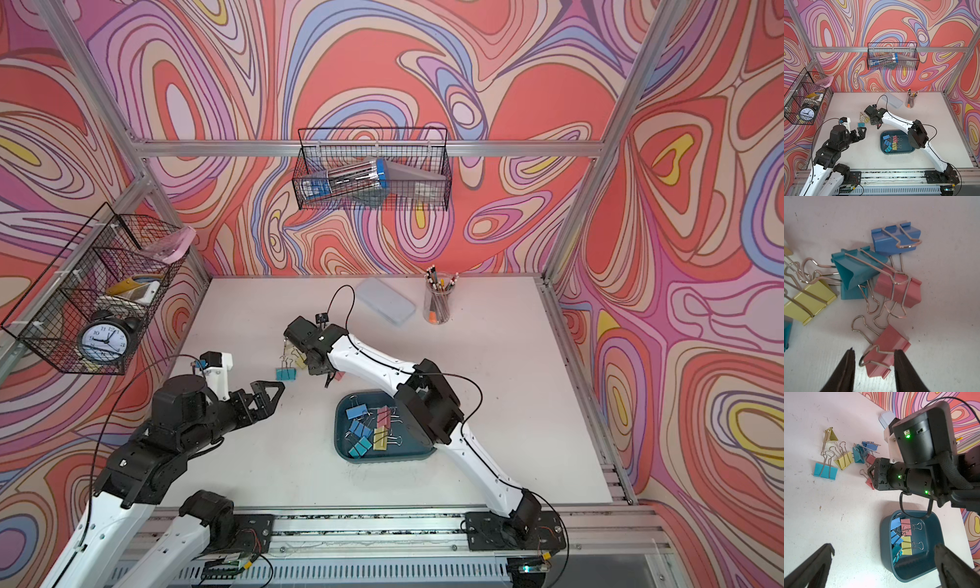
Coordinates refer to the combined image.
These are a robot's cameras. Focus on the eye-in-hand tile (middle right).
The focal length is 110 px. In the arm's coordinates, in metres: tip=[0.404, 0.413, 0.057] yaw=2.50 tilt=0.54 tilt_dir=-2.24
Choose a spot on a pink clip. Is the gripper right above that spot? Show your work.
Pink clip: pixel (888, 340)
Where the gripper would land: (877, 342)
Gap right in the picture ≈ 0.013 m
Gap up in the picture ≈ 0.003 m
Picture right, in the arm's axes = (cos(yaw), sin(yaw)) = (cos(2.50), sin(2.50)) = (-0.801, 0.598)
Picture up, in the arm's axes = (-sin(yaw), cos(yaw)) = (-0.598, -0.801)
Move = gap right * picture right + gap up * picture up = 0.013 * (-0.801, 0.598) + 0.003 * (-0.598, -0.801) = (-0.012, 0.005) m
Target = tip + move = (0.404, 0.413) + (-0.012, 0.005) = (0.392, 0.418) m
Length of the move = sqrt((-0.012)^2 + 0.005^2) = 0.013 m
Lined up (within 0.02 m)? 0.013 < 0.02, so yes
